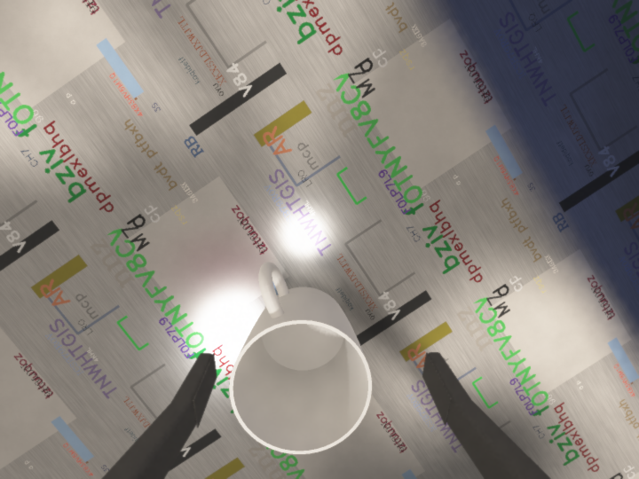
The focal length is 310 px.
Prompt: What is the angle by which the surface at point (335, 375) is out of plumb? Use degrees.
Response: 4 deg

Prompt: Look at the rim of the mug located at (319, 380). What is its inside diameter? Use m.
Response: 0.09 m

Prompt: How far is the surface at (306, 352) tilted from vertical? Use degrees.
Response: 90 deg

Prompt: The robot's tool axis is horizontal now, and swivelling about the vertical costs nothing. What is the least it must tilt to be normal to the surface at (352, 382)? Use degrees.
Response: 2 deg

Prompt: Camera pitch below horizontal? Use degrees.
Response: 83 deg

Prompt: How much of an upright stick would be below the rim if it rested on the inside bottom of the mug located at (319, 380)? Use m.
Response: 0.10 m

